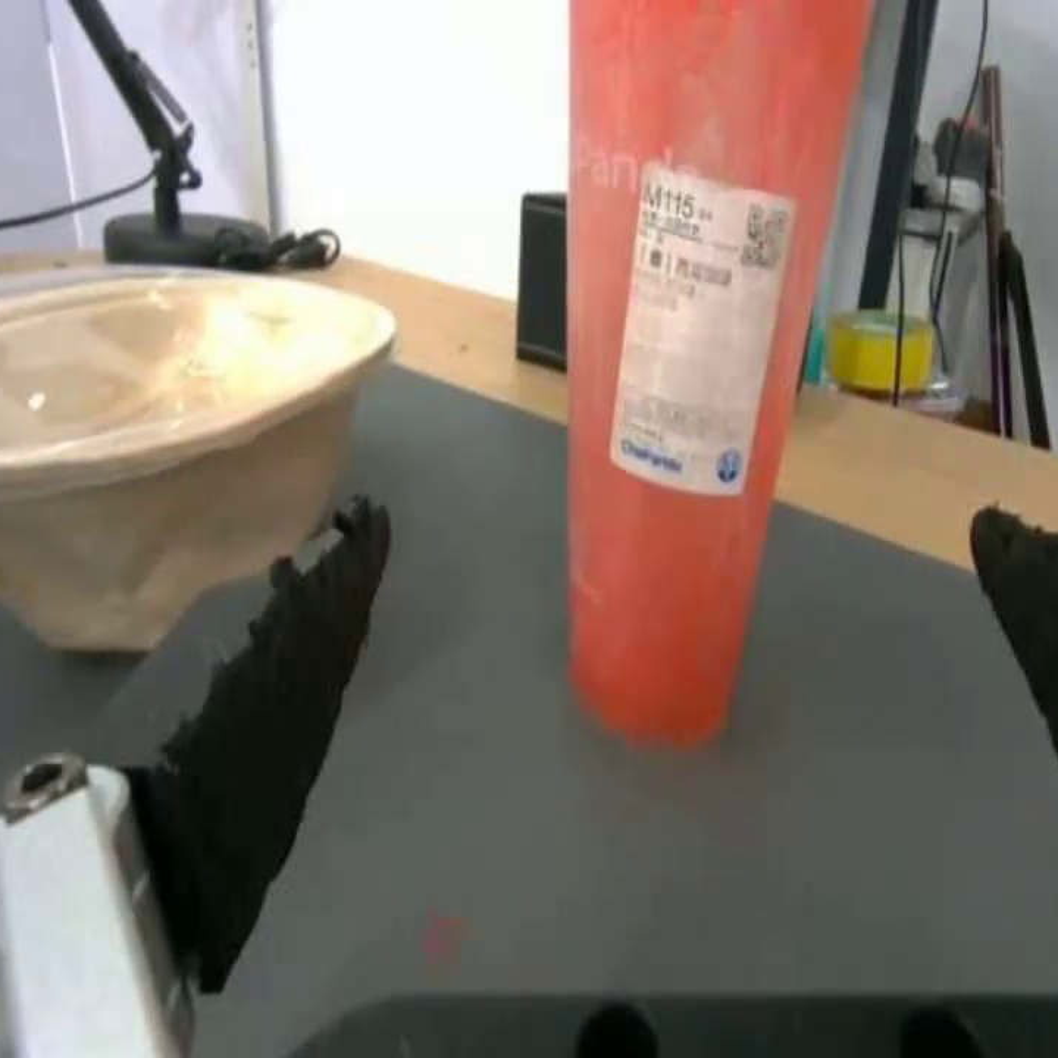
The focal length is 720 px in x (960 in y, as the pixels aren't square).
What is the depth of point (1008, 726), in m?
0.253
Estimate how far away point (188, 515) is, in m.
0.207
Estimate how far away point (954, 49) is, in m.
2.138
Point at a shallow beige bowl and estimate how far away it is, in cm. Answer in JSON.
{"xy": [94, 487], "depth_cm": 18.3}
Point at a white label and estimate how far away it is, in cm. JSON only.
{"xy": [711, 240], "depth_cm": 16.8}
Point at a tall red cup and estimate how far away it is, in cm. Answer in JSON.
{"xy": [711, 105], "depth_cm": 15.9}
